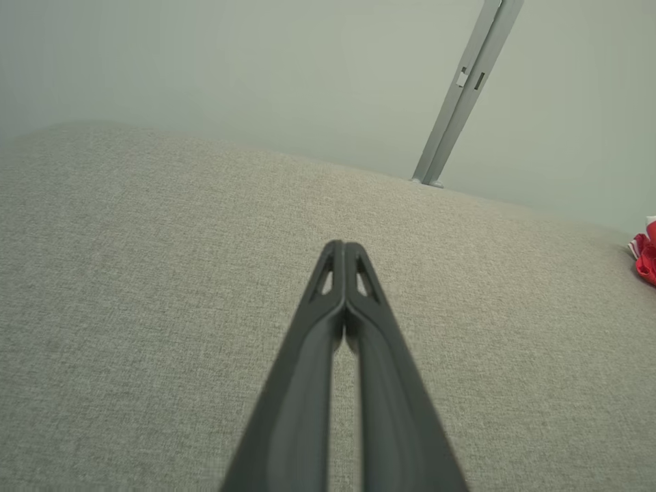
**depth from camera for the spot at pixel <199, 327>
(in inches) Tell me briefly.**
8.1 inches.

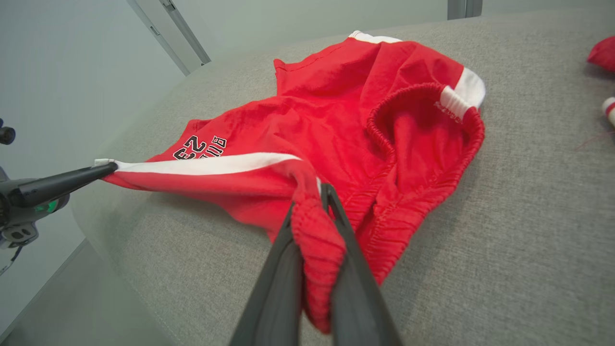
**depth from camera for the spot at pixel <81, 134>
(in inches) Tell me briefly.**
27.3 inches.

